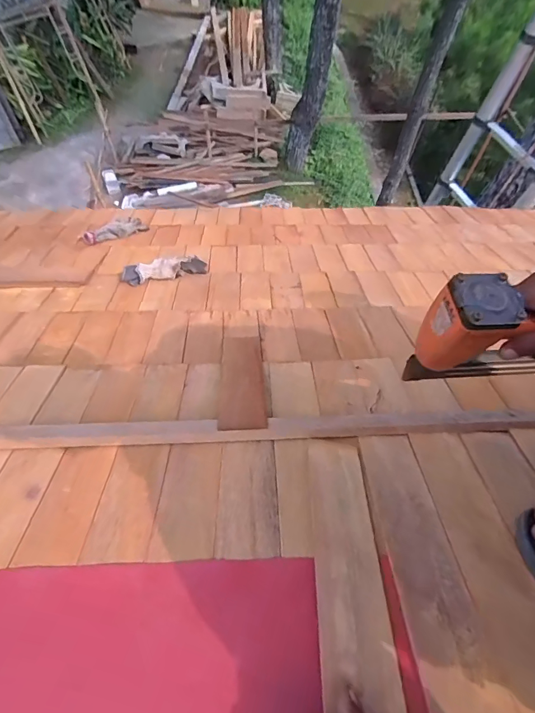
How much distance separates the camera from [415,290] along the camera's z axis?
3.300 feet

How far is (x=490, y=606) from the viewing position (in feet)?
1.372

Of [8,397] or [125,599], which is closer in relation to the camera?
[125,599]

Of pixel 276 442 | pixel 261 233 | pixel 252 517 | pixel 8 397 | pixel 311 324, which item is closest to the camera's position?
pixel 252 517

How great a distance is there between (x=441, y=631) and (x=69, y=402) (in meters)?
0.626

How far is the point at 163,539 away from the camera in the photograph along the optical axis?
483 mm

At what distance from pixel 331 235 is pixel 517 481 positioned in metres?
0.976

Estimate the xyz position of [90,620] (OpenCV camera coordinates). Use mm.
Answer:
(-189, 282, 415)

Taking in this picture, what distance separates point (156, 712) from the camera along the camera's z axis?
1.163 ft

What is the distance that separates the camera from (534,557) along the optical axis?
17.56 inches

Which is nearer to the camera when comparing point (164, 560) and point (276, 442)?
point (164, 560)

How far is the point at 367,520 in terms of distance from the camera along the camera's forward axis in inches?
19.44

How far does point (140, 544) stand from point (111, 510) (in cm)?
6.9

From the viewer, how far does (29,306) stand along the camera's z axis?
93.3 centimetres

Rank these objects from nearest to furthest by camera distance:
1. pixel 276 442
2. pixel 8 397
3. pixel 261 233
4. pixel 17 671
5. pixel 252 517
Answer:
pixel 17 671
pixel 252 517
pixel 276 442
pixel 8 397
pixel 261 233

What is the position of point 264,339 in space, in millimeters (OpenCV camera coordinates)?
(-5, -37, 838)

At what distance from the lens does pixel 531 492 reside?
526mm

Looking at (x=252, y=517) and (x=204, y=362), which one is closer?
(x=252, y=517)

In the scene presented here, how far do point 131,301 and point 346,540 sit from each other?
76.0cm

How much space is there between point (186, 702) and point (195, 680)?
0.057 feet

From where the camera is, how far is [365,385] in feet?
2.335

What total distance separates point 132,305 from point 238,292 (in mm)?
266

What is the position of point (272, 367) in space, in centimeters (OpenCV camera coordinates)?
(0.9, 2.2, 75.3)
